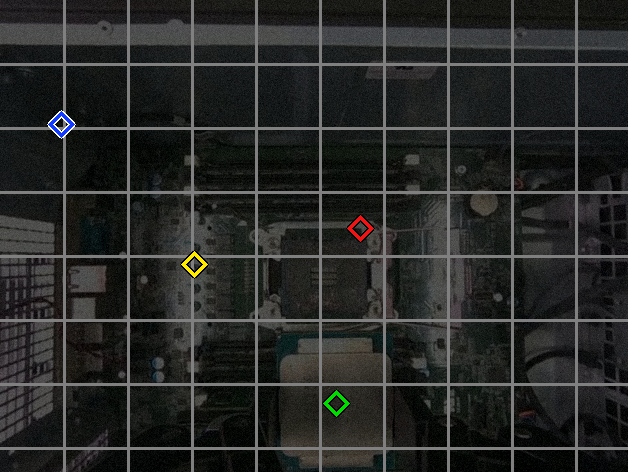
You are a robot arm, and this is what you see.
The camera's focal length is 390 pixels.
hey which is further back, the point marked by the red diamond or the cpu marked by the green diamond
the point marked by the red diamond
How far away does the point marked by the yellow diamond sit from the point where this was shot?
27.2 centimetres
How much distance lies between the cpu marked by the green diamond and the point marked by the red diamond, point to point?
15.3 centimetres
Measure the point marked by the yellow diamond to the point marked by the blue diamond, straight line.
11.7 centimetres
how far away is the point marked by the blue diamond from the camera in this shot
19.6 centimetres
